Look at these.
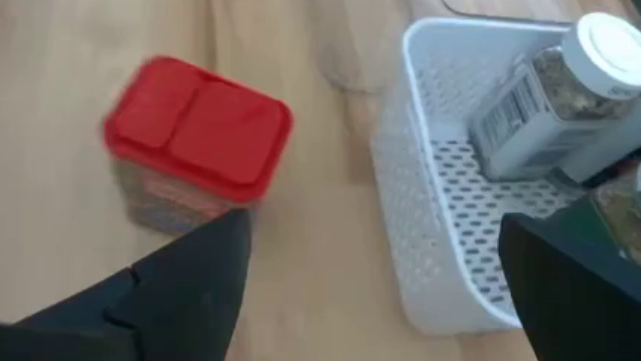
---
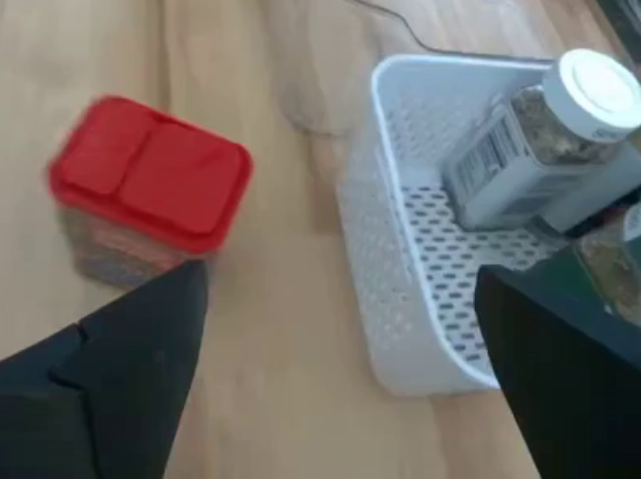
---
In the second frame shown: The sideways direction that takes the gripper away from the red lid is right.
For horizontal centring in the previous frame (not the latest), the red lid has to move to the right.
